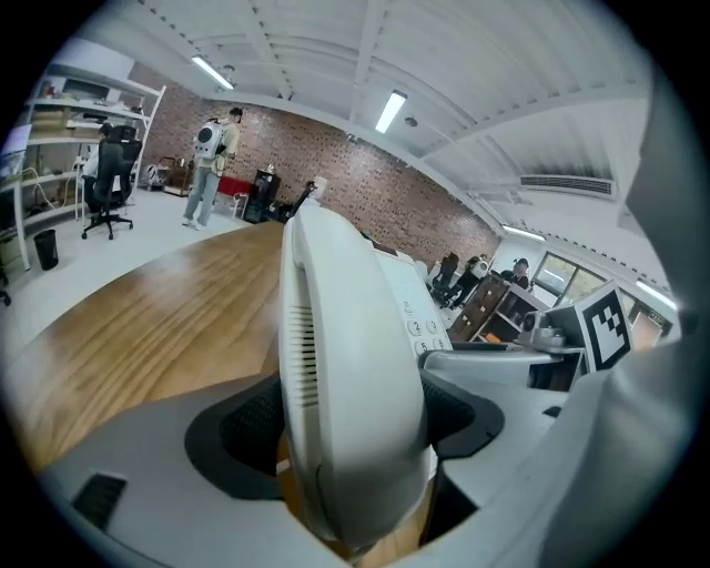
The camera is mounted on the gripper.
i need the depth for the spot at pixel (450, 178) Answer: Roughly 300.4 cm.
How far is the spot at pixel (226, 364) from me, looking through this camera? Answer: Approximately 15.1 cm.
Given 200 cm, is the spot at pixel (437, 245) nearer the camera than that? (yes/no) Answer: No.
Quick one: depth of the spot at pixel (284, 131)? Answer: Depth: 246.7 cm.
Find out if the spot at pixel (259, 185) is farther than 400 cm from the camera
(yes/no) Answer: No.
